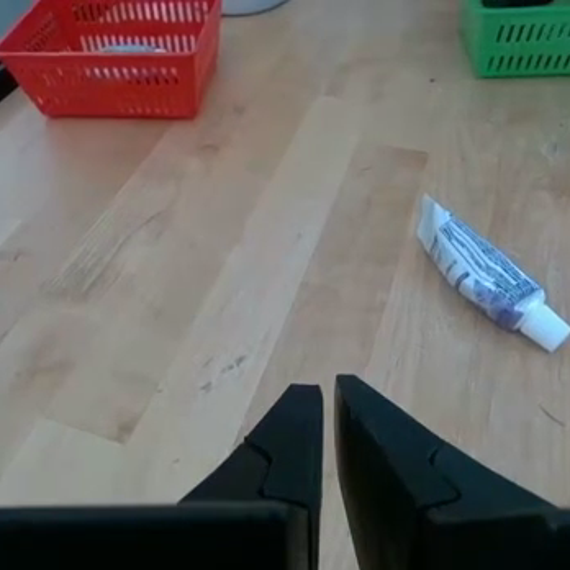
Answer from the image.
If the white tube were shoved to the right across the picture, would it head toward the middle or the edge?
the edge
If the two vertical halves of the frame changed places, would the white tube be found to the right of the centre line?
no
